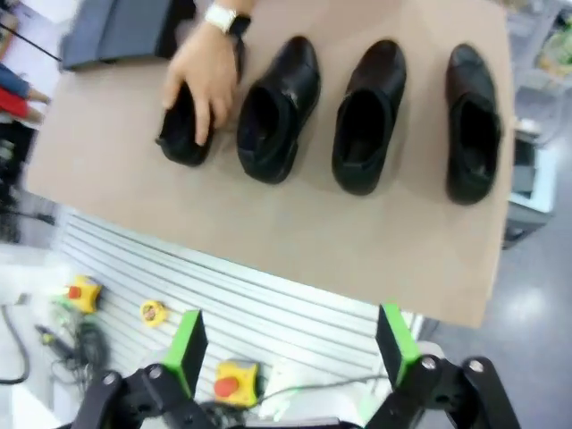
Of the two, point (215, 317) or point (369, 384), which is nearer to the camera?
point (369, 384)

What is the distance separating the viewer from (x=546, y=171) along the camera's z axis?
76.0cm

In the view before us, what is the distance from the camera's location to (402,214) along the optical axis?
44.6 centimetres

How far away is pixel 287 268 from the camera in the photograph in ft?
1.60

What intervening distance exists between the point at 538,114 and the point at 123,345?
74.40 inches

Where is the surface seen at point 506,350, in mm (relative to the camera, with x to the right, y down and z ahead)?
(947, 562, 1085)

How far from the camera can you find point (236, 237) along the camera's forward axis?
0.52 metres

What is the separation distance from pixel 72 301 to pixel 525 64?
77.57 inches

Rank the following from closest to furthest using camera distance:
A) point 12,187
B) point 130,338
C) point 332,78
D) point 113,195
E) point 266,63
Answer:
point 332,78
point 266,63
point 113,195
point 130,338
point 12,187

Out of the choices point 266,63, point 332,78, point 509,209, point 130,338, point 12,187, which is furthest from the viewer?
point 12,187

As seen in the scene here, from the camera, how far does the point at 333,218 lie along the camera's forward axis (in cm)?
47.7

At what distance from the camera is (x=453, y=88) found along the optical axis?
40.0 cm

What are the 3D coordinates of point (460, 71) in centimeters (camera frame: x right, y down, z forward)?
(26.1, -22.1, 40.1)

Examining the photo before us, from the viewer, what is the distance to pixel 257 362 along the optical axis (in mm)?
614

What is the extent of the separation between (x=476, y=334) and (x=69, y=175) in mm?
1545

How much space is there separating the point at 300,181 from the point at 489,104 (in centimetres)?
30.1

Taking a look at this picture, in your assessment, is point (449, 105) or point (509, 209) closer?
point (449, 105)

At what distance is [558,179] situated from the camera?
3.622 ft

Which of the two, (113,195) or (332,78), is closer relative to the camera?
(332,78)

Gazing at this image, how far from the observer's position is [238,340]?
25.00 inches

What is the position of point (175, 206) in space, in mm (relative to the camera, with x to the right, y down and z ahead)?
(-200, -26, 566)

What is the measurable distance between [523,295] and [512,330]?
6.15 inches

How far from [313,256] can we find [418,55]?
380 mm
